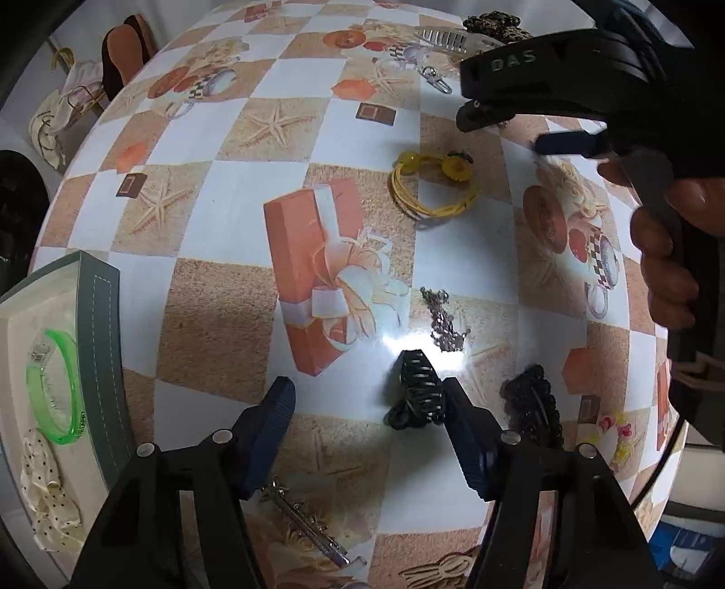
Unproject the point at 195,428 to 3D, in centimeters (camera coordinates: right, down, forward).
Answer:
(-8.6, 6.1, 11.3)

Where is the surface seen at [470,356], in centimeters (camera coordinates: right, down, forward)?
(5.3, 2.4, 13.4)

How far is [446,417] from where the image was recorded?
107 millimetres

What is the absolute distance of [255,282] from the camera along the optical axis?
0.424 ft

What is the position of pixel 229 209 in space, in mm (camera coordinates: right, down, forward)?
(-75, -55, 134)

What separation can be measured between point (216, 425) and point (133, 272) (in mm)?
101

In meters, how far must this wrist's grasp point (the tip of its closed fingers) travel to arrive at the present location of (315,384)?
0.024

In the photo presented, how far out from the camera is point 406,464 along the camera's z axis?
12.2cm

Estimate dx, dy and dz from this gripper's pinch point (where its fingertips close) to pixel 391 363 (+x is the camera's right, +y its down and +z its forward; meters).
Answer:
(0.013, -0.010, -0.001)

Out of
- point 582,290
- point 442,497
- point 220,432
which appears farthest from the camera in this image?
point 582,290

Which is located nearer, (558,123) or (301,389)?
(301,389)

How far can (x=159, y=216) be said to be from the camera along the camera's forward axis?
129mm

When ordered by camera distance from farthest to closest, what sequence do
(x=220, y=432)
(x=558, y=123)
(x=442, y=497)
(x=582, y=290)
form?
(x=558, y=123), (x=582, y=290), (x=442, y=497), (x=220, y=432)

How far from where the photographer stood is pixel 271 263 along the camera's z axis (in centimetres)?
13.1

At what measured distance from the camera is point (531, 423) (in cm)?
12.3

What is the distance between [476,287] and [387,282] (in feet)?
0.158

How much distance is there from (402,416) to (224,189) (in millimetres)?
155

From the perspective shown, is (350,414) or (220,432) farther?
(350,414)

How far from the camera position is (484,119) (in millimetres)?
121

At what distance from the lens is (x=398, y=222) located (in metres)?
0.142

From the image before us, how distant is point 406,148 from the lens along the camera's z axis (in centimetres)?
15.2

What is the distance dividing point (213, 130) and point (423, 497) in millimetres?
259

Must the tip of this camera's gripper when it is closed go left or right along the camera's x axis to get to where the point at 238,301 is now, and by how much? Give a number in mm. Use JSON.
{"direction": "left", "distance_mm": 62}

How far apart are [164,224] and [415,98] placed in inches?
7.56

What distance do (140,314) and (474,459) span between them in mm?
171

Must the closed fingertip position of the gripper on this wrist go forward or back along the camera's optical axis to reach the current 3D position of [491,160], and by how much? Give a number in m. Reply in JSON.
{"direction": "forward", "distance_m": 0.028}

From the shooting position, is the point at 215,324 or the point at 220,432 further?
the point at 215,324
